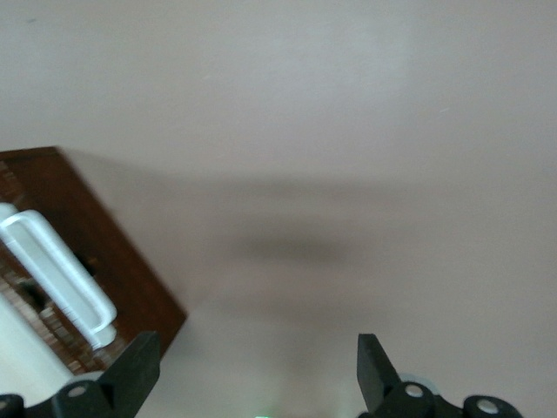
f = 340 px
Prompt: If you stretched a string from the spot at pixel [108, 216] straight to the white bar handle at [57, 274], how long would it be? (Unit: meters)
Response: 0.159 m

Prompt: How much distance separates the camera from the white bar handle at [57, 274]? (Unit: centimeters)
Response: 39.8 cm

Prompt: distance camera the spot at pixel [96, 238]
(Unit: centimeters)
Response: 49.6 cm

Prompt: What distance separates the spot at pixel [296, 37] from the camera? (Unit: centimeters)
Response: 44.2 cm

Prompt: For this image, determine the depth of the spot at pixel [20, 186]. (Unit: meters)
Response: 0.430 m

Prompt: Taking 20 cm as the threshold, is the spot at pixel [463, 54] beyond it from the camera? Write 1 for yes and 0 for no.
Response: 1

